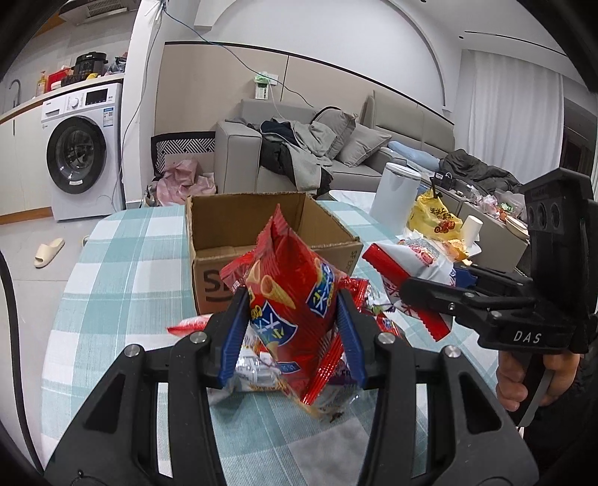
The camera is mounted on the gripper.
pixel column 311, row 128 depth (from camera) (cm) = 192.5
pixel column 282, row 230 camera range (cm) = 10.3
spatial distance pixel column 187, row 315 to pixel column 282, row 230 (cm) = 28.4
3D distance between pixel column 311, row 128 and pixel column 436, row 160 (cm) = 182.7
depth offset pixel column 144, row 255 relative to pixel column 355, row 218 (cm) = -32.2
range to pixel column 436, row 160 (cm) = 249.6
